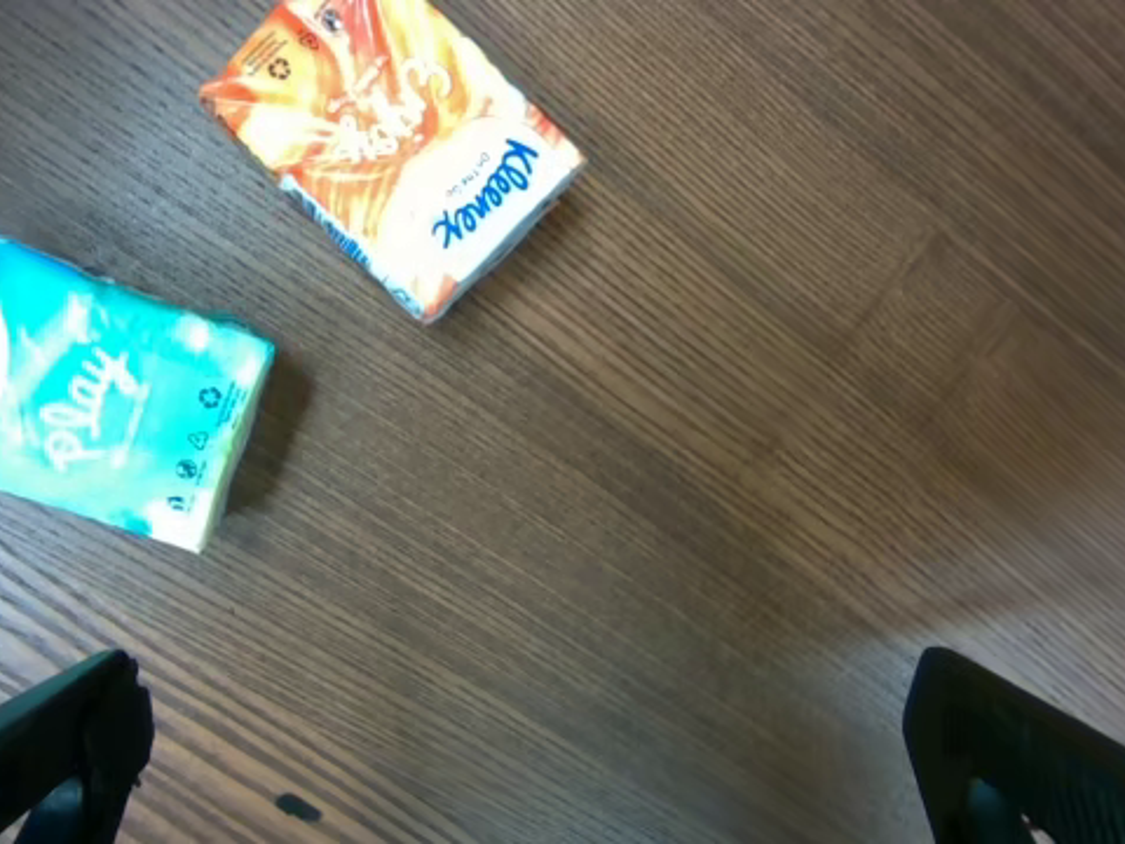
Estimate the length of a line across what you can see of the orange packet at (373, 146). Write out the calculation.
True size: about 5.2 cm
Endpoints: (308, 210), (476, 47)
Size in pixels = sqrt((476 - 308)^2 + (210 - 47)^2) = 234 px
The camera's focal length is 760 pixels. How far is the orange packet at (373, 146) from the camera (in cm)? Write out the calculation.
Distance = focal length * true size / size in pixels = 760 * 5.2 / 234 = 16.9 cm
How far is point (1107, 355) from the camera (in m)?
0.23
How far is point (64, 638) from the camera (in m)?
0.20
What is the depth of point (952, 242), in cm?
21.9
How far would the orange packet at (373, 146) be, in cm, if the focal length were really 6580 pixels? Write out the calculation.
Distance = focal length * true size / size in pixels = 6580 * 5.2 / 234 = 146.2 cm
